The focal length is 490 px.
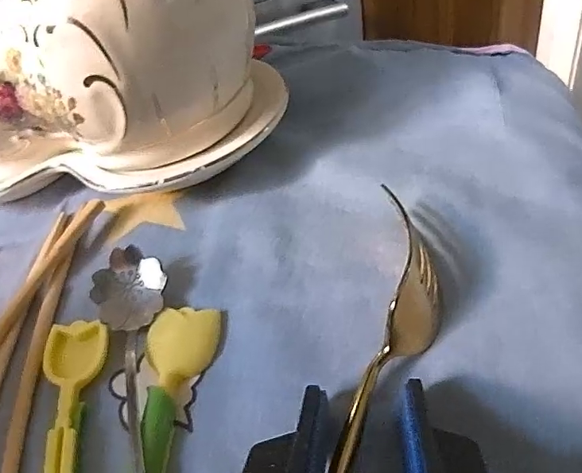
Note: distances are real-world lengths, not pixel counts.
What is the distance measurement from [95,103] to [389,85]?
5.37 inches

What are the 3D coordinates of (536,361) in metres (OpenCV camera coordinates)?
(0.069, 0.035, 0.123)

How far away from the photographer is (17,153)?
7.70 inches

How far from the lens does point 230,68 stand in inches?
6.83

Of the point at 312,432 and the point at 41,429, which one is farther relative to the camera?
the point at 41,429

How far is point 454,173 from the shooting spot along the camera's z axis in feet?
0.593

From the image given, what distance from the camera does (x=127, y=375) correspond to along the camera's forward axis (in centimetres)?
14.5

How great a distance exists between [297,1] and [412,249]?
0.598 metres

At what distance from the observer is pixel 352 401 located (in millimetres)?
125

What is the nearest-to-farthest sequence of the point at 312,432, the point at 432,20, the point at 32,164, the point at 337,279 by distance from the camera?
the point at 312,432 → the point at 337,279 → the point at 32,164 → the point at 432,20

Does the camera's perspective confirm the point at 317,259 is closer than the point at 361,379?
No

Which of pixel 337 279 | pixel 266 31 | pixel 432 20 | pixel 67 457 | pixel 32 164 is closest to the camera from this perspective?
pixel 67 457

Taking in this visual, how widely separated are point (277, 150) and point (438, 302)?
0.337 ft

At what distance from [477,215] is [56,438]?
0.158 m

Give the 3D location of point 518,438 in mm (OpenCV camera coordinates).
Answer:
(58, 52, 109)

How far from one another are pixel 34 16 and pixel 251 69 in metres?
0.104

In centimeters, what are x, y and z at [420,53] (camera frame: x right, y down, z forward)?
(6.6, -9.9, 24.2)

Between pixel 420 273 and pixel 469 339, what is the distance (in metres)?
0.024

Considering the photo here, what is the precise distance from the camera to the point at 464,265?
0.495 feet

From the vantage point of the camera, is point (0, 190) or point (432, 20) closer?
point (0, 190)

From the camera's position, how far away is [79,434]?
131mm

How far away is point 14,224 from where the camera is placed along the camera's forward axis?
0.210m

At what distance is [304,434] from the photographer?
0.095 meters
